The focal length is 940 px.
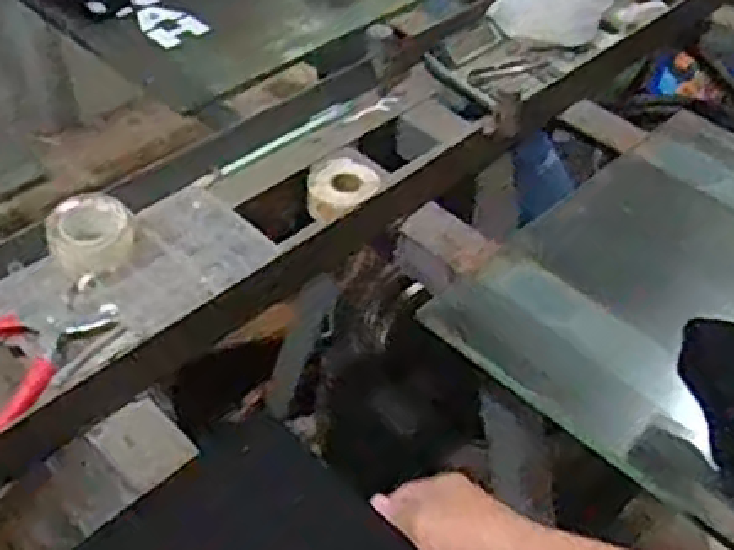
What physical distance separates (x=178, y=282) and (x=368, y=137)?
29.4cm

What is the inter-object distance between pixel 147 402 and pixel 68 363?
0.204 feet

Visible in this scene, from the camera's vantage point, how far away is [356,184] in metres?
0.81

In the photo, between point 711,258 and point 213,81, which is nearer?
point 711,258

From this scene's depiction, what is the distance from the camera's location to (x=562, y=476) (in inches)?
25.93

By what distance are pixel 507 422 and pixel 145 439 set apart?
0.25 metres

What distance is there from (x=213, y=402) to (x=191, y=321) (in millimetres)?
73

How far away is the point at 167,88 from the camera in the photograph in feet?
3.17

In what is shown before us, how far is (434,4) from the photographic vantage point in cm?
116.3

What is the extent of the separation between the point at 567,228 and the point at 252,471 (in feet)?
1.23

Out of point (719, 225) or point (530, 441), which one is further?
point (719, 225)

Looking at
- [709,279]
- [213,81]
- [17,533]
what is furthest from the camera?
[213,81]

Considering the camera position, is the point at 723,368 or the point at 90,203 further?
the point at 90,203

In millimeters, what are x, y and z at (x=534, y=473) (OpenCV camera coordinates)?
(117, 136, 664)

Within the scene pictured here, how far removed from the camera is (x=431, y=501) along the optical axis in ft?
2.03

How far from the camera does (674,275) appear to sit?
2.681ft

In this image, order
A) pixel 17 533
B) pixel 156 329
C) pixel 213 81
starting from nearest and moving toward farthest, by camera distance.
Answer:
pixel 17 533
pixel 156 329
pixel 213 81

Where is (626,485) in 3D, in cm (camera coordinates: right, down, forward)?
(17.8, 14.1, 64.7)

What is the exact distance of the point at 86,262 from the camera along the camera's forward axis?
2.389 feet

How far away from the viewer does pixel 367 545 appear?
622 millimetres

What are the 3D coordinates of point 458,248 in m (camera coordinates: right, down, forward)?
(0.079, -0.023, 0.807)

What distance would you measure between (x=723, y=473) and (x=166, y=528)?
0.38m

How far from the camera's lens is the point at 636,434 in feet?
2.27
